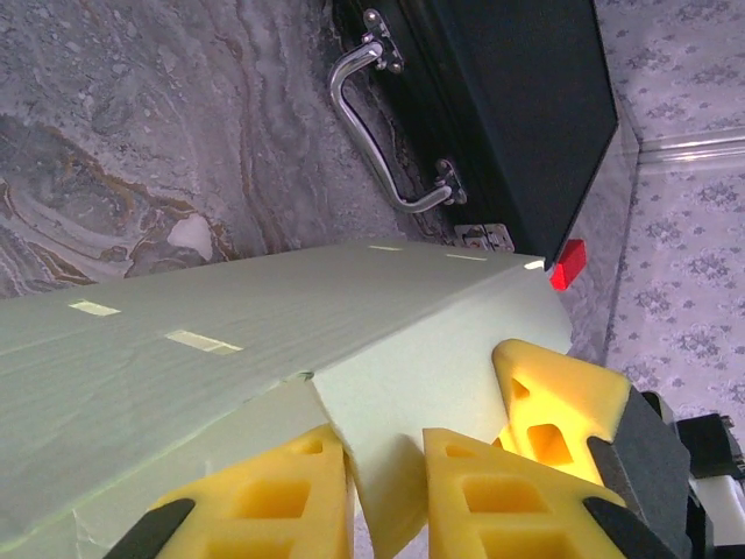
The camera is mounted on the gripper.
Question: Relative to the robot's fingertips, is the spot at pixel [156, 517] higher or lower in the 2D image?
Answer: Lower.

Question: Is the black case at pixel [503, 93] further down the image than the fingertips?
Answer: No.

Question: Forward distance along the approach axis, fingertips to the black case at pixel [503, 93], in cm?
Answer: 22.4 cm.

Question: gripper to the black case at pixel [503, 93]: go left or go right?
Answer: Right.

